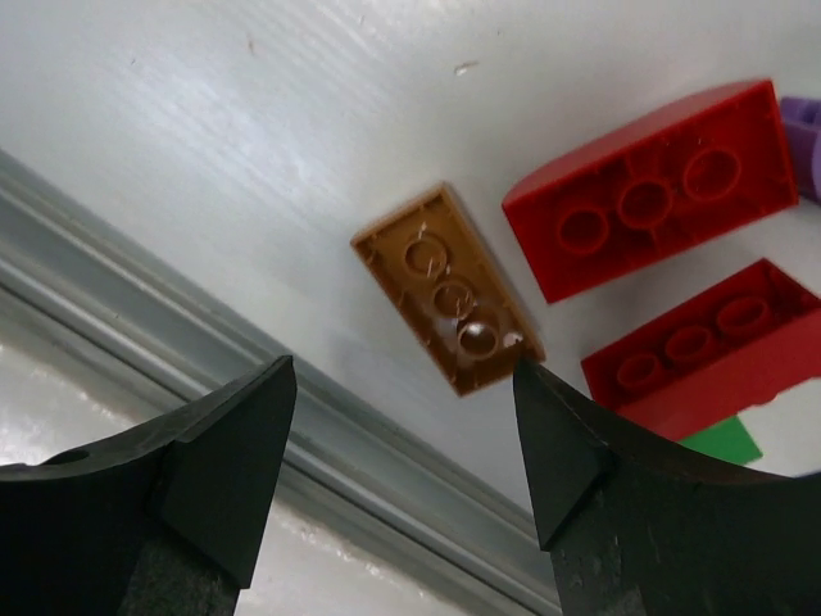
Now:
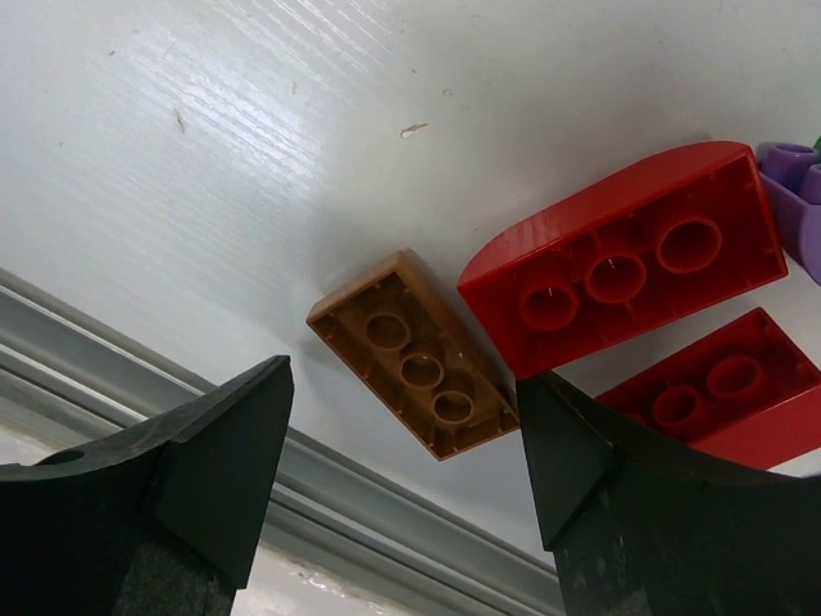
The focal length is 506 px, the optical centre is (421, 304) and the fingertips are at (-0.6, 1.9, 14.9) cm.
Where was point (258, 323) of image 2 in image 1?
[300, 248]
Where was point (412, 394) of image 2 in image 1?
[441, 325]
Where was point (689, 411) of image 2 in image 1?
[700, 346]
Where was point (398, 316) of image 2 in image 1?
[436, 242]
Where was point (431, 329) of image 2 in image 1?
[467, 256]
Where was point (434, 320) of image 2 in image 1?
[470, 247]
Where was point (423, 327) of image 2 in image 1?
[460, 255]
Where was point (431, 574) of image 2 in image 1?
[429, 540]
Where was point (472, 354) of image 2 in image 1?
[502, 284]
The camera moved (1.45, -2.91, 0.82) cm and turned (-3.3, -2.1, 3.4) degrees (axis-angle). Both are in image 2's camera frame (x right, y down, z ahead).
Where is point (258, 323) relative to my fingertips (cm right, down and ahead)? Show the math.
Same point in image 1: (300, 248)
Lens distortion: small
With the camera's turn undone = (300, 248) rotated by (3.3, 2.1, -3.4) degrees = (315, 226)
Parallax in y = 226 − 323 = -97 px
Pixels from centre = 226 − 304 = -78 px
Depth = (focal length × move down − pixels from centre × move ahead) ÷ parallax = (506 × (-2.91) − (-78) × 0.82) ÷ (-97) = (-1472.46 − (-63.96)) ÷ (-97) = -1408.5 ÷ (-97) = 14.5 cm
Right of the camera = (x − centre x) × depth ÷ focal length = (258 − 421) × 14.5 ÷ 506 = -4.7 cm
Down from the camera = (y − centre y) × depth ÷ focal length = (323 − 304) × 14.5 ÷ 506 = 0.5 cm
From the fingertips = (right, down, depth) − fingertips = (-4.7, 0.5, 14.5) − (-0.6, 1.9, 14.9) = (-4.1, -1.4, -0.4) cm
Would the fingertips close on that exact spot? maybe
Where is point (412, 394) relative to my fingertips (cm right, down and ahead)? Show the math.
Same point in image 1: (441, 325)
Lens distortion: small
With the camera's turn undone = (441, 325) rotated by (3.3, 2.1, -3.4) degrees = (460, 294)
Parallax in y = 294 − 394 = -100 px
Pixels from centre = 294 − 304 = -10 px
Depth = (focal length × move down − pixels from centre × move ahead) ÷ parallax = (506 × (-2.91) − (-10) × 0.82) ÷ (-100) = (-1472.46 − (-8.2)) ÷ (-100) = -1464.26 ÷ (-100) = 14.6 cm
Right of the camera = (x − centre x) × depth ÷ focal length = (412 − 421) × 14.6 ÷ 506 = -0.3 cm
Down from the camera = (y − centre y) × depth ÷ focal length = (394 − 304) × 14.6 ÷ 506 = 2.6 cm
From the fingertips = (right, down, depth) − fingertips = (-0.3, 2.6, 14.6) − (-0.6, 1.9, 14.9) = (0.3, 0.7, -0.3) cm
Would the fingertips close on that exact spot? yes
